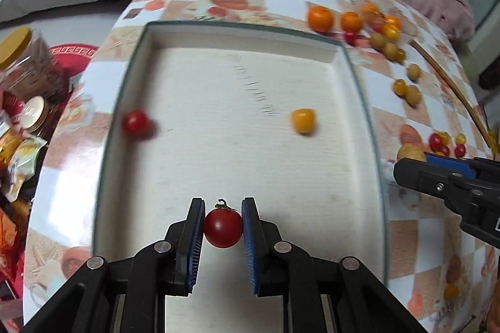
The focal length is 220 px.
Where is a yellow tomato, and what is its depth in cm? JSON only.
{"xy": [303, 121], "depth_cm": 17.5}
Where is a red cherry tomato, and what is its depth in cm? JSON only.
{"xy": [223, 228], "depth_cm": 10.9}
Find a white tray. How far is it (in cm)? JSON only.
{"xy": [364, 103], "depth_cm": 17.4}
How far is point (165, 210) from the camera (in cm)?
15.8
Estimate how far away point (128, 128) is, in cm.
16.5
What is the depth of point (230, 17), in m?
0.25
